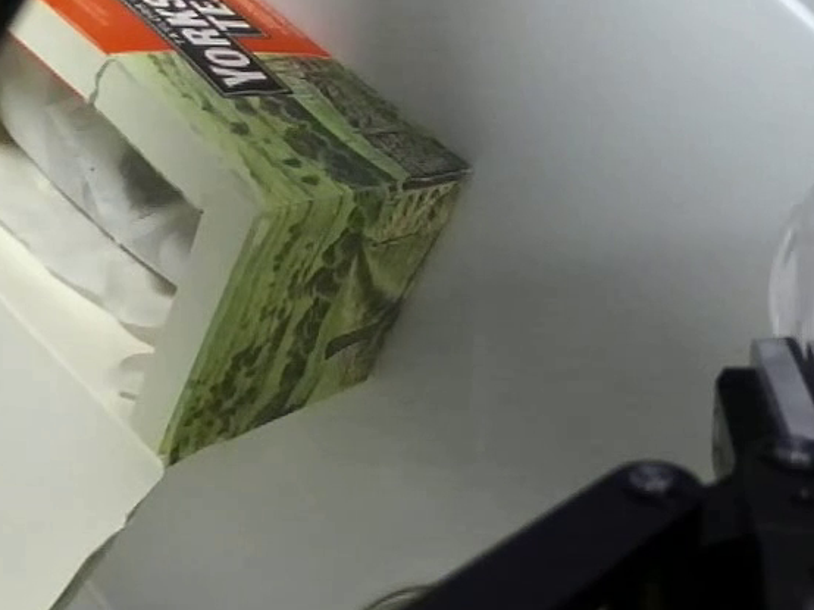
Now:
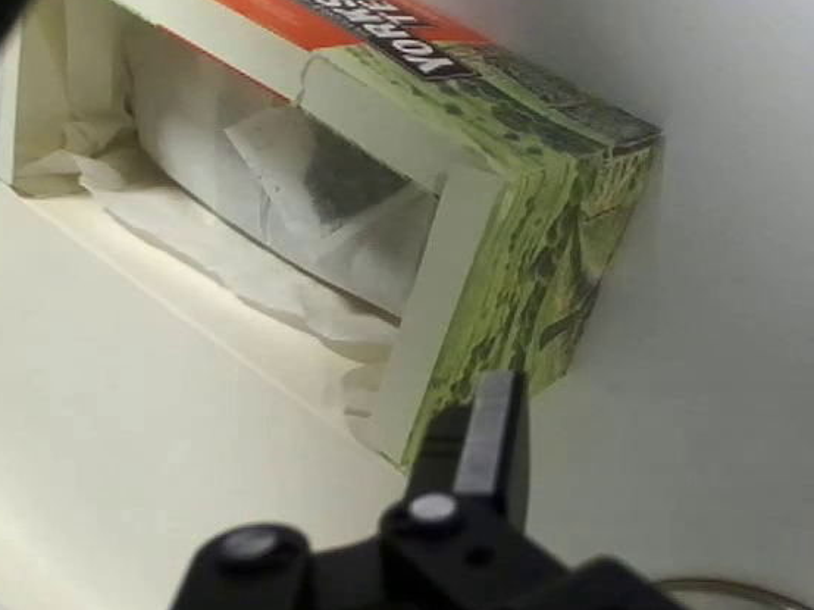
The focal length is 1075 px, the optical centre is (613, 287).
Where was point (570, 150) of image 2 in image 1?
[352, 181]
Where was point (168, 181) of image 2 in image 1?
[8, 140]
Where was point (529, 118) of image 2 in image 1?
[325, 143]
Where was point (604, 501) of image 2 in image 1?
[389, 504]
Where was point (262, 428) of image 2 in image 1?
[41, 398]
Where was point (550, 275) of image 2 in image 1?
[333, 292]
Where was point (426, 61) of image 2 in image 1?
[236, 74]
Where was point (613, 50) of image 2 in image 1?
[435, 84]
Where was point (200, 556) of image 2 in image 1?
on the gripper
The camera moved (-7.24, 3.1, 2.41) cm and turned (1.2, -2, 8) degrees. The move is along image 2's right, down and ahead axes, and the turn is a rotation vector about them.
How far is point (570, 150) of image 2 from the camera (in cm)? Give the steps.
In image 1: (352, 181)
Lens distortion: small
With the camera's turn undone = (352, 181) rotated by (-1.2, 2, -8) degrees = (381, 239)
Parallax in x = 381 - 570 = -189 px
Pixels from centre = 381 - 613 = -232 px
Depth = (focal length * move right - pixels from centre * move ahead) / parallax = (1075 * (-7.24) - (-232) * 2.41) / (-189) = (-7783 - (-559.12)) / (-189) = -7223.88 / (-189) = 38.2 cm
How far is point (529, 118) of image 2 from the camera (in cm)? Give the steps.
In image 1: (325, 143)
Lens distortion: small
With the camera's turn undone = (325, 143) rotated by (-1.2, 2, -8) degrees = (350, 205)
Parallax in x = 350 - 529 = -179 px
Pixels from centre = 350 - 613 = -263 px
Depth = (focal length * move right - pixels from centre * move ahead) / parallax = (1075 * (-7.24) - (-263) * 2.41) / (-179) = (-7783 - (-633.83)) / (-179) = -7149.17 / (-179) = 39.9 cm
